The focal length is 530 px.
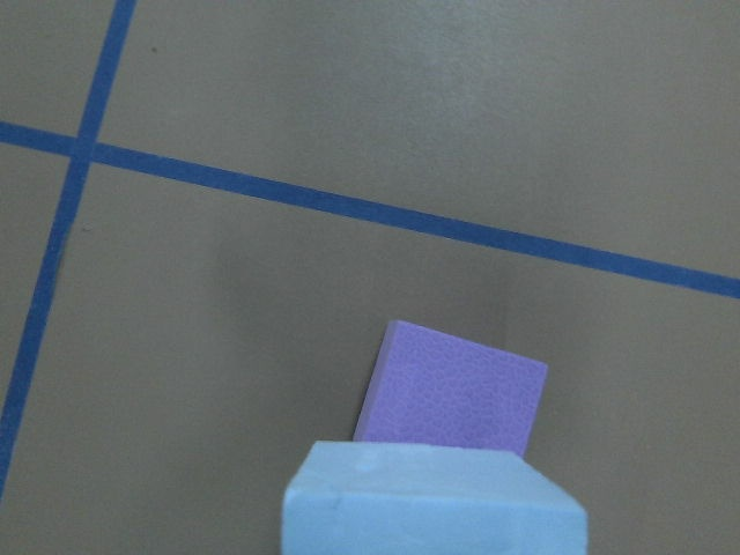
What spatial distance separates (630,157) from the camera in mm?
273

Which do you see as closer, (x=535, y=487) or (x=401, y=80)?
(x=535, y=487)

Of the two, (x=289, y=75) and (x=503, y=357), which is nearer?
(x=503, y=357)

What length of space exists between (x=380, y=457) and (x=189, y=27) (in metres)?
0.241

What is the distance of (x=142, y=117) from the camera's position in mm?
265

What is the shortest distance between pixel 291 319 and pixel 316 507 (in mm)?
166

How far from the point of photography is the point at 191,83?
0.877 ft

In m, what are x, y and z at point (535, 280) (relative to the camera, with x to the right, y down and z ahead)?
(0.083, 0.002, 0.267)

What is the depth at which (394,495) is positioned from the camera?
10.0cm

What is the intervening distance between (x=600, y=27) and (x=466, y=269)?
5.76 inches

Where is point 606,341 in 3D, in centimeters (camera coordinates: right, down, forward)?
(11.8, 3.3, 26.6)

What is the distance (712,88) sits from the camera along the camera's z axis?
0.277 meters

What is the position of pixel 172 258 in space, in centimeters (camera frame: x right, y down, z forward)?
(-9.7, -0.8, 26.1)

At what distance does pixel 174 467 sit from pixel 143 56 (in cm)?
20.3

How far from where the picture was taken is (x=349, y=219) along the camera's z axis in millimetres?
266

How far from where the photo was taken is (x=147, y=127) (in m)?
0.265

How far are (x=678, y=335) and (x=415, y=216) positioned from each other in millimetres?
145

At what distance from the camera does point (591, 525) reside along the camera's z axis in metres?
0.260

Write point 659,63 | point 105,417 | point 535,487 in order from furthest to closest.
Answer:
point 659,63 → point 105,417 → point 535,487

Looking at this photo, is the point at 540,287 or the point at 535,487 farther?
the point at 540,287

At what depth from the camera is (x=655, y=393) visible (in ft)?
0.871

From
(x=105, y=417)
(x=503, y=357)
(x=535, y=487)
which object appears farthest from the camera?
(x=105, y=417)

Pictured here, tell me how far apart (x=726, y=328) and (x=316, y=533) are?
25.7 centimetres
